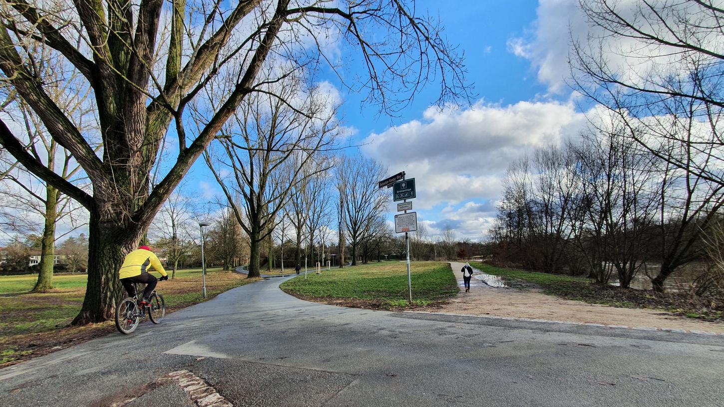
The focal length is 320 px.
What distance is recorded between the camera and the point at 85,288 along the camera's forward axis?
24.3 m

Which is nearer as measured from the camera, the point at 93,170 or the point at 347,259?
the point at 93,170

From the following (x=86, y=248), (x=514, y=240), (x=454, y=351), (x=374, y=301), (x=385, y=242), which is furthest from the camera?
(x=385, y=242)

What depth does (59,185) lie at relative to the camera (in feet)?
23.3

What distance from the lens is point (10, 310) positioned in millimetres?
11648

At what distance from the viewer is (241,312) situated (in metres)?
8.62

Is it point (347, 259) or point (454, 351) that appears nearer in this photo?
point (454, 351)

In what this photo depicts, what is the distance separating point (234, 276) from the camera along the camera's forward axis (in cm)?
3597

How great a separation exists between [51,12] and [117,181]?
3771 millimetres

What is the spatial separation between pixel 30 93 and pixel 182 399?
6.72 meters

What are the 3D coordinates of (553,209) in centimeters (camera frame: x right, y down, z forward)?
(1791, 54, 3036)

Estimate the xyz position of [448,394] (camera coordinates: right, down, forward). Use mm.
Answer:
(747, 1657, 2816)

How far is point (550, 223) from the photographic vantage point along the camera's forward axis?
3131 centimetres

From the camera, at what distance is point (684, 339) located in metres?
4.31

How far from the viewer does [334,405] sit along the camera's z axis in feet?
8.73

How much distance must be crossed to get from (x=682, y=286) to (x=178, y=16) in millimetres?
16473

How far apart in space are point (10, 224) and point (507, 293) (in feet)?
76.7

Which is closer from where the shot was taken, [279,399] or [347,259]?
[279,399]

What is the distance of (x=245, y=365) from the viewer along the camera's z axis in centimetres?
377

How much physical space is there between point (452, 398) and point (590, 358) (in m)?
2.01

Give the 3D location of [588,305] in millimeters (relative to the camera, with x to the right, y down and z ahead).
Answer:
(6098, 2750, 8742)

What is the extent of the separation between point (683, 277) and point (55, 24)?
59.1 ft

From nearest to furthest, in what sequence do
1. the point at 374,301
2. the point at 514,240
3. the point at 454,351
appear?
1. the point at 454,351
2. the point at 374,301
3. the point at 514,240
